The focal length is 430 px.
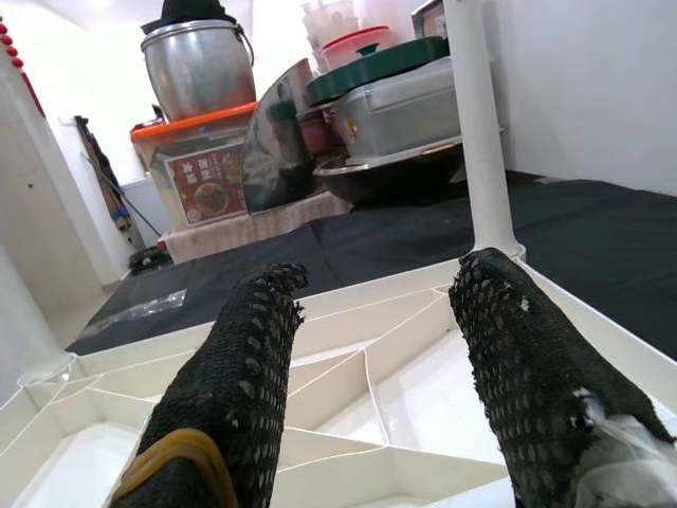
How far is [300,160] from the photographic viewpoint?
3.586 feet

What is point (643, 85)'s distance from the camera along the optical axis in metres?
0.512

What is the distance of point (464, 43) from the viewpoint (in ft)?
1.176

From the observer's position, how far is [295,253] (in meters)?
0.675

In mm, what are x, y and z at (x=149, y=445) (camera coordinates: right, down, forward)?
(-28, 29, 63)

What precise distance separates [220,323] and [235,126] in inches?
41.04

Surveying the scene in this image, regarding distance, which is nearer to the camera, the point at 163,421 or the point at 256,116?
the point at 163,421

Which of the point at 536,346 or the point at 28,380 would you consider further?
the point at 28,380

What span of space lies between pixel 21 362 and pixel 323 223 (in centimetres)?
49.3

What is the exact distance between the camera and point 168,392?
66 millimetres

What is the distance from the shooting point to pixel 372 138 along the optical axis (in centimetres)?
79.0

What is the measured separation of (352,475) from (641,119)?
0.556 meters

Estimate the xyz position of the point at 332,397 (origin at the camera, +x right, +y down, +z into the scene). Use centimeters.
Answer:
(-0.4, 10.5, 30.7)

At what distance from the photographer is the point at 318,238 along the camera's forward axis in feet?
2.348

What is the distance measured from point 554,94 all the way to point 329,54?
639 mm

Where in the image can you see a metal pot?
(201, 64)

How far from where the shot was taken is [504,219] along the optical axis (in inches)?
15.87

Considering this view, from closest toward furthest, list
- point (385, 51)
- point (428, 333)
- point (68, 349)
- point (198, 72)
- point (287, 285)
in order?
point (287, 285)
point (428, 333)
point (68, 349)
point (385, 51)
point (198, 72)
